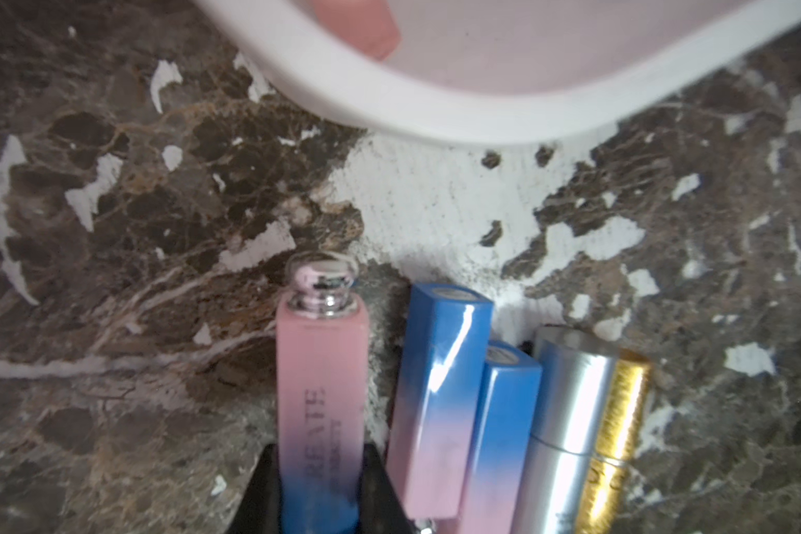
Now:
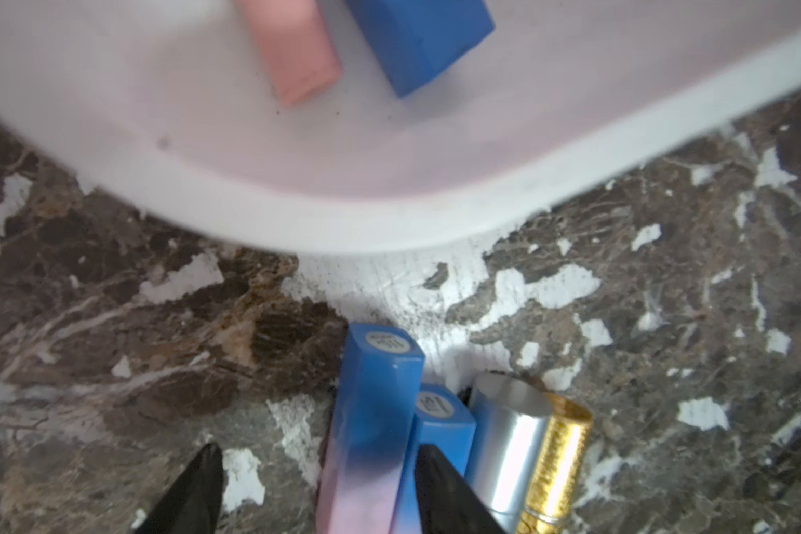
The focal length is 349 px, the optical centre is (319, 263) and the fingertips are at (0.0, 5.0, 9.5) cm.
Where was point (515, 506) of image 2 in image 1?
[587, 449]
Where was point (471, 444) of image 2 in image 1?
[538, 390]
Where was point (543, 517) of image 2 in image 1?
[611, 461]
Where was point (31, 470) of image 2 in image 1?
[119, 439]
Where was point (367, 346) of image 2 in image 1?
[437, 296]
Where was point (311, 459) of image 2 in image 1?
[379, 419]
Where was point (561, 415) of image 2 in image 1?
[623, 359]
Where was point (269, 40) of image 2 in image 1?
[337, 14]
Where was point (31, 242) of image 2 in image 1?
[122, 217]
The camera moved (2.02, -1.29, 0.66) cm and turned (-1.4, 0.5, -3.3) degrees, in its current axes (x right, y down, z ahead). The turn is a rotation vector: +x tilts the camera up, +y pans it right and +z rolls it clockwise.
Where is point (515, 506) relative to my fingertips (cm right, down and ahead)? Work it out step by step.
Same point in image 1: (587, 449)
Lens distortion: small
Corrected for the turn = (587, 449) rotated by (1.4, -0.5, 3.3) degrees = (568, 452)
Parallax in y = 452 - 506 = -54 px
Pixels from centre = 452 - 263 = 189 px
Depth = (focal length * move down - pixels from centre * move ahead) / parallax = (349 * (-1.29) - 189 * 0.66) / (-54) = (-450.21 - 124.74) / (-54) = -574.95 / (-54) = 10.6 cm
Right of the camera: about 6.0 cm
Down from the camera: about 6.9 cm
From the fingertips = (right, down, depth) - fingertips = (6.0, 6.9, 10.6) - (0.0, 5.0, 9.5) = (6.0, 1.9, 1.1) cm
Would the fingertips close on that exact spot? no
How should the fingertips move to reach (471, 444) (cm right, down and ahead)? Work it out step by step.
Same point in image 1: (538, 390)
Lens distortion: small
Corrected for the turn = (538, 390) rotated by (1.4, -0.5, 3.3) degrees = (525, 392)
Parallax in x = 525 - 471 = 54 px
Pixels from centre = 525 - 319 = 206 px
Depth = (focal length * move right - pixels from centre * move ahead) / parallax = (349 * 2.02 - 206 * 0.66) / 54 = (704.98 - 135.96) / 54 = 569.02 / 54 = 10.5 cm
Right of the camera: about 4.6 cm
Down from the camera: about 5.1 cm
From the fingertips = (right, down, depth) - fingertips = (4.6, 5.1, 10.5) - (0.0, 5.0, 9.5) = (4.6, 0.1, 1.0) cm
Would the fingertips close on that exact spot? maybe
